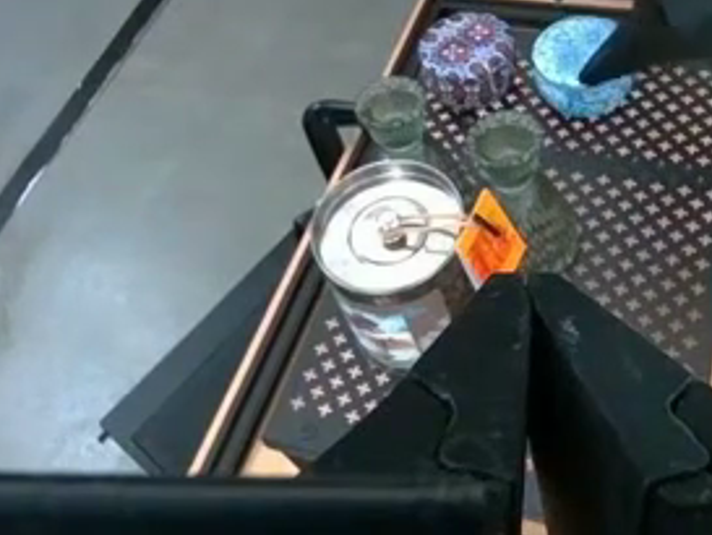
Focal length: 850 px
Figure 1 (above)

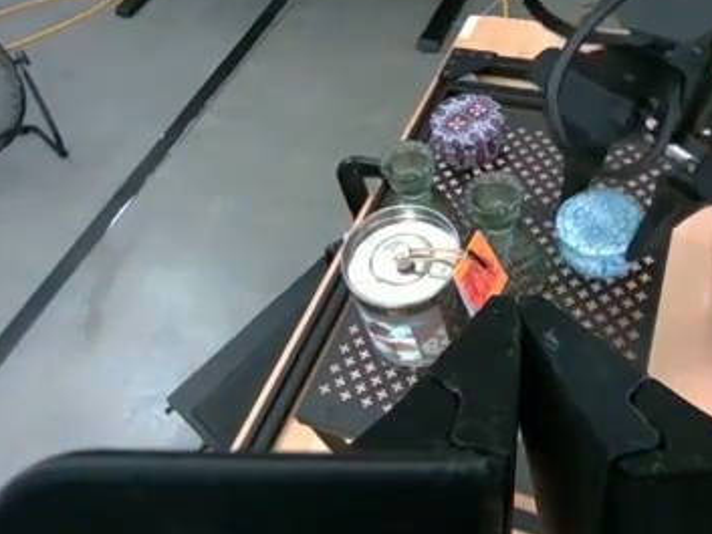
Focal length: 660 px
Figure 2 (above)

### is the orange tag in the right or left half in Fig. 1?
Right

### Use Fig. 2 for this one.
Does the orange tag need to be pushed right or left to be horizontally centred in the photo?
Left

